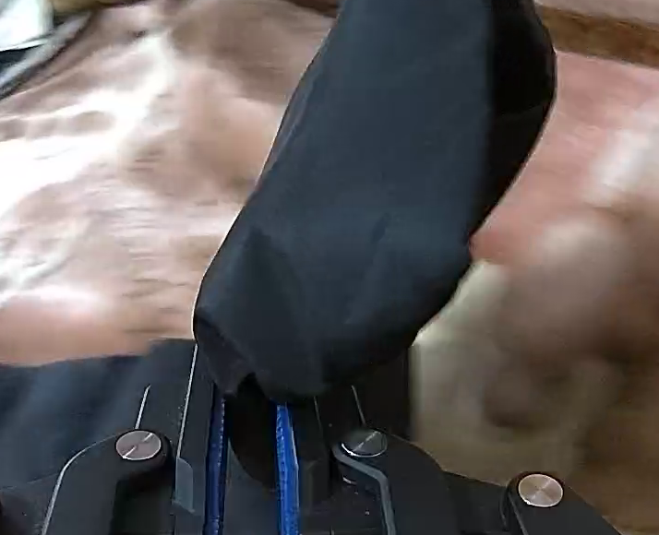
Tell me the distance between the camera and pixel (20, 35).
A: 226.0 cm
B: 364.8 cm
C: 140.0 cm
D: 86.7 cm
C: 140.0 cm
Distance of pixel (39, 498) relative to pixel (236, 75)?
A: 99.0 cm
B: 196.9 cm
C: 25.1 cm
D: 49.8 cm
D: 49.8 cm
how far away is pixel (236, 75) from the camera in this shot
A: 24.1 cm
B: 51.4 cm
C: 5.3 cm
D: 11.4 cm
B: 51.4 cm
Distance from pixel (29, 113) to pixel (341, 224)?
A: 981.1 cm
B: 457.4 cm
C: 99.4 cm
D: 213.2 cm
C: 99.4 cm
